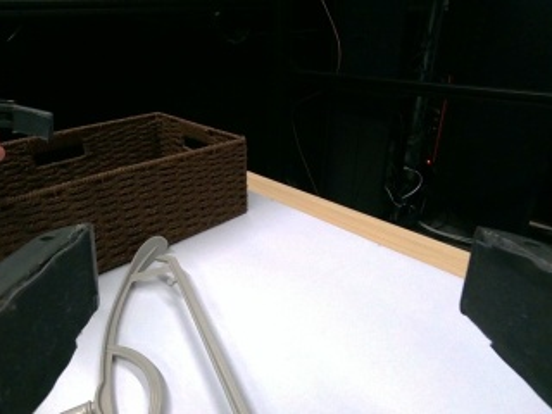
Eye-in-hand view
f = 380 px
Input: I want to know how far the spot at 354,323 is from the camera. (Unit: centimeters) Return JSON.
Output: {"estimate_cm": 38}
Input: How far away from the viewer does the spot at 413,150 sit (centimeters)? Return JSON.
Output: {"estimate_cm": 166}
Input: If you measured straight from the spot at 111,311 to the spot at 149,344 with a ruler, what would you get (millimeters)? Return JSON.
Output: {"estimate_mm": 65}
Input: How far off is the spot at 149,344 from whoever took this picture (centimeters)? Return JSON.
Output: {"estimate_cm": 35}
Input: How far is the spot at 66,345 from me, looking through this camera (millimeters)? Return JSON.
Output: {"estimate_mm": 76}
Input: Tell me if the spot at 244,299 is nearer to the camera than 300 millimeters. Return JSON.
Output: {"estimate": false}
